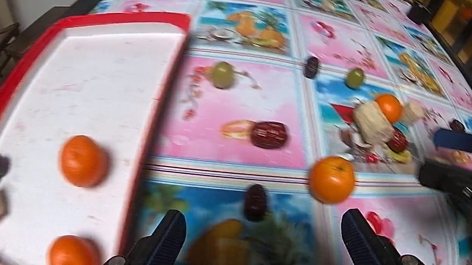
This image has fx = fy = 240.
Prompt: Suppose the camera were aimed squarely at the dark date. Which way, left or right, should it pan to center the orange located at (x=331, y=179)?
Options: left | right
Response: right

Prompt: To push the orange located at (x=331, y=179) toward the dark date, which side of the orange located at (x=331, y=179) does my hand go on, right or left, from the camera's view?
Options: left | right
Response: right

